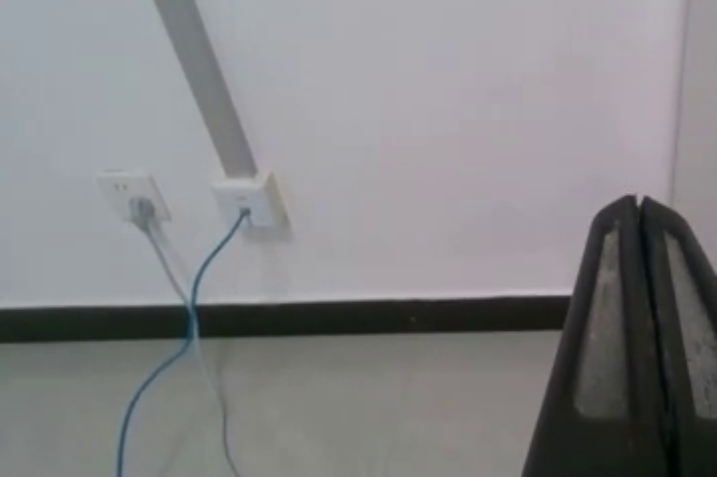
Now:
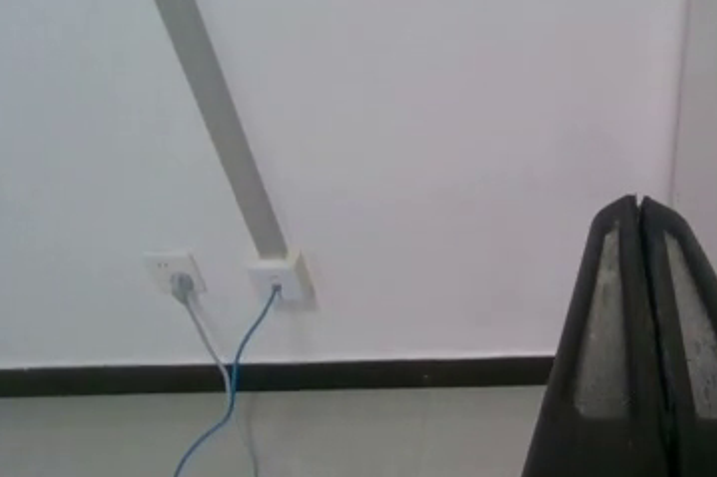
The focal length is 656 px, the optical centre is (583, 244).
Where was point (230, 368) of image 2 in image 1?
[195, 304]
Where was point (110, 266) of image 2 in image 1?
[62, 189]
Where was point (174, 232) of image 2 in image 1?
[131, 148]
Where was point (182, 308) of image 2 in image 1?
[143, 237]
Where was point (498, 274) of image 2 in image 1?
[490, 198]
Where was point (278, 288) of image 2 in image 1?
[247, 212]
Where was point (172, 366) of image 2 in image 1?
[136, 308]
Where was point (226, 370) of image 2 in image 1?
[193, 308]
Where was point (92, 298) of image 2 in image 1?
[44, 227]
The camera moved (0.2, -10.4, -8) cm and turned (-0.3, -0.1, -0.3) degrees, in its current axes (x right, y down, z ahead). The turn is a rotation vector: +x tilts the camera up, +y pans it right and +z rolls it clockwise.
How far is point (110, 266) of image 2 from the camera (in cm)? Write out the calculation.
In image 1: (62, 189)
Lens distortion: small
Corrected for the turn = (62, 189) rotated by (0.3, 0.1, 0.3) degrees = (64, 183)
Disparity in y = 183 - 266 = -83 px
Pixels from centre = 183 - 244 = -61 px
Depth = (focal length * move down - pixels from centre * move ahead) / disparity = (656 * (-10.4) - (-61) * (-8)) / (-83) = (-6822.4 - 488) / (-83) = -7310.4 / (-83) = 88.1 cm
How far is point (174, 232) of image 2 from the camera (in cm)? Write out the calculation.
In image 1: (131, 148)
Lens distortion: small
Corrected for the turn = (131, 148) rotated by (0.3, 0.1, 0.3) degrees = (133, 142)
Disparity in y = 142 - 232 = -90 px
Pixels from centre = 142 - 244 = -102 px
Depth = (focal length * move down - pixels from centre * move ahead) / disparity = (656 * (-10.4) - (-102) * (-8)) / (-90) = (-6822.4 - 816) / (-90) = -7638.4 / (-90) = 84.9 cm
